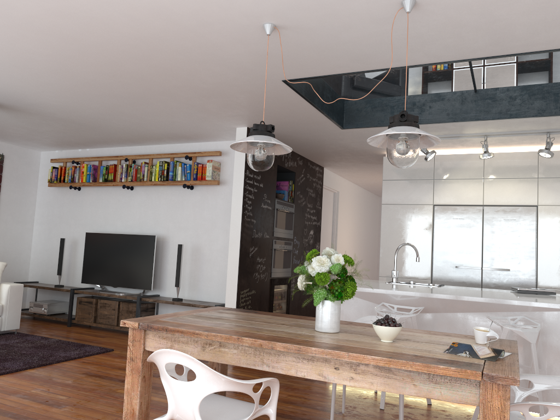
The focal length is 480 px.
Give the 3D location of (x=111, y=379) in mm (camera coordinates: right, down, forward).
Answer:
(-1415, 1424, 4080)

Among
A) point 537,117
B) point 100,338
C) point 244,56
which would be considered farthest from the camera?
point 100,338

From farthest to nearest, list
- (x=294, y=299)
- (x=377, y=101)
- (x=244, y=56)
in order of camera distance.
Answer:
(x=294, y=299) → (x=377, y=101) → (x=244, y=56)

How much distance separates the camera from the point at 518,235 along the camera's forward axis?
5495 mm

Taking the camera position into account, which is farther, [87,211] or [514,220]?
[87,211]

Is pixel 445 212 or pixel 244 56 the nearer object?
pixel 244 56

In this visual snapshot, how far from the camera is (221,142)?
6169 mm

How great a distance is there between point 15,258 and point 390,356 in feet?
22.4

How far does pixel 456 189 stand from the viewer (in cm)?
582

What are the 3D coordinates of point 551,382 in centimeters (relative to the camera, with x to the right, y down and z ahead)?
(133, 85, 238)

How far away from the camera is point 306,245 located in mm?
6983

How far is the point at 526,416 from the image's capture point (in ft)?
6.65

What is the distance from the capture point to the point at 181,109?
4.83 metres

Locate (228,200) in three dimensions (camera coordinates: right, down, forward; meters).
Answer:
(-0.64, -0.12, 6.03)

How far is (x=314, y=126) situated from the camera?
204 inches

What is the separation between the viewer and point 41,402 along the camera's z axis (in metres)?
3.39

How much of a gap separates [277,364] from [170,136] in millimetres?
4377

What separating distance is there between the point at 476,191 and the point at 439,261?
3.06 ft

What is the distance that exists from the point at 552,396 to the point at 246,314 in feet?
7.81

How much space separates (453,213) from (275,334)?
4.08 metres

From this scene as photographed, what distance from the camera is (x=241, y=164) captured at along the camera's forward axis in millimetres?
5370

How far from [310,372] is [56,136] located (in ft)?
18.2

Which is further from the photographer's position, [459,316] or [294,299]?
[294,299]
